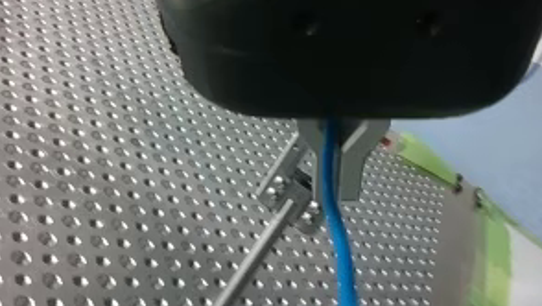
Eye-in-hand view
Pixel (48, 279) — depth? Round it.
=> 30 cm
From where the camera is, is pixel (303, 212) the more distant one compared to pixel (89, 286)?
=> Nope
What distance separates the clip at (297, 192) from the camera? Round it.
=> 25 cm
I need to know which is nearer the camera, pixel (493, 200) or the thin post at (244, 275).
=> The thin post at (244, 275)
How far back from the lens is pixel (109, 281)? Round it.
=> 32 cm
